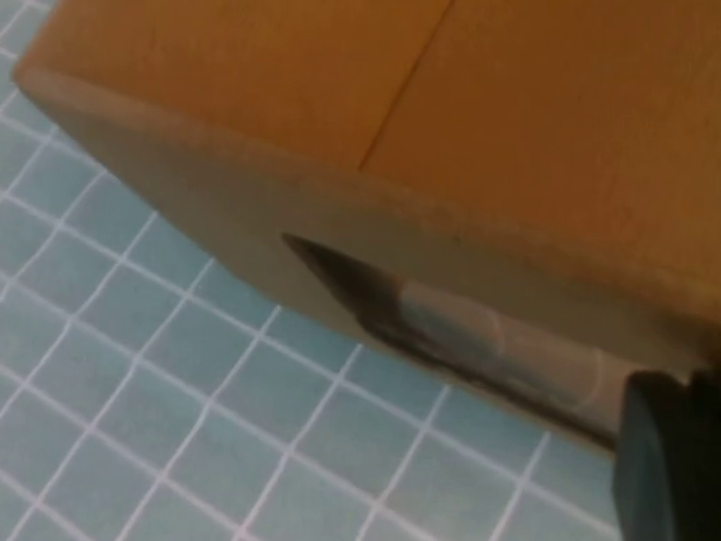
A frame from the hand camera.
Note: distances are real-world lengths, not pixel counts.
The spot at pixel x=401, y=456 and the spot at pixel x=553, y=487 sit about 5 cm from each other.
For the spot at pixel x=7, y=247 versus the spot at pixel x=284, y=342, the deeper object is the spot at pixel x=7, y=247.
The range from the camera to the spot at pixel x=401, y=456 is 28 cm.
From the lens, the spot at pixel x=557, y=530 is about 25 cm away.
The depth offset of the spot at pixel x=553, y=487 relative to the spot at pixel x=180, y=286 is -6 cm.
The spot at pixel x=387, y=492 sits 27 cm from the camera.
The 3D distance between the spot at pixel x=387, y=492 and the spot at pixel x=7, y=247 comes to 19 cm.
